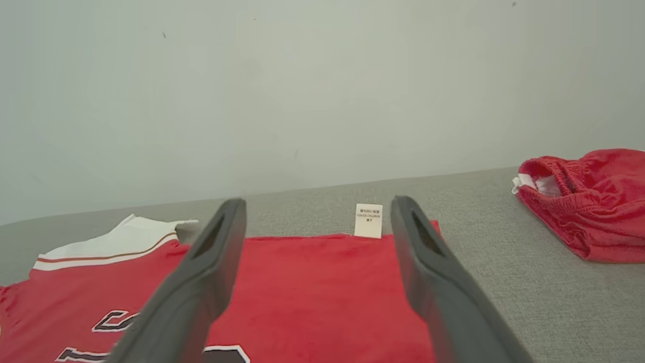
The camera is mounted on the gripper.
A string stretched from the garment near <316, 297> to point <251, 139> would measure 46.2 centimeters.
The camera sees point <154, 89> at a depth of 68.6 centimeters.
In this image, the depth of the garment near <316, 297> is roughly 29.1 centimeters.
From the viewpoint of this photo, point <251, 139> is 69.9 centimeters away.
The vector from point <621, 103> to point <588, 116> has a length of 5.5 centimeters.
